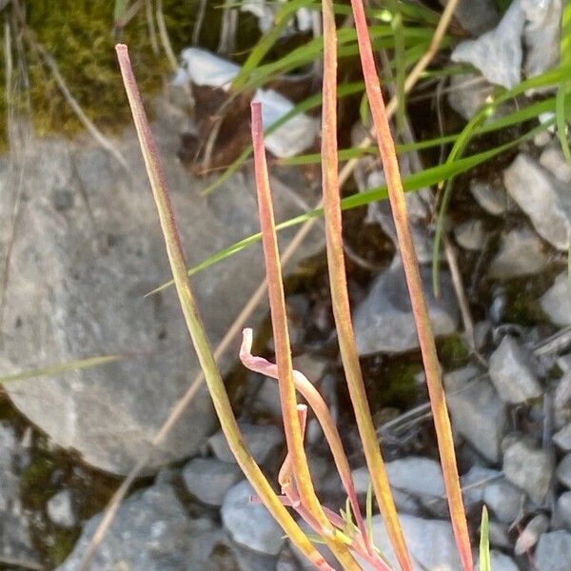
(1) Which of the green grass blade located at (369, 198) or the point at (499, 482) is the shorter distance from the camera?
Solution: green grass blade located at (369, 198)
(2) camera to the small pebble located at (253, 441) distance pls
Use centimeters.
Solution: 24.8
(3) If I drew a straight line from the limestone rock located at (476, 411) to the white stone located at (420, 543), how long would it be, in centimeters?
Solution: 2.8
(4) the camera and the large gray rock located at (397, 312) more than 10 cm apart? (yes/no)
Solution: yes
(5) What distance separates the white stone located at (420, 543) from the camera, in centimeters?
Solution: 22.8
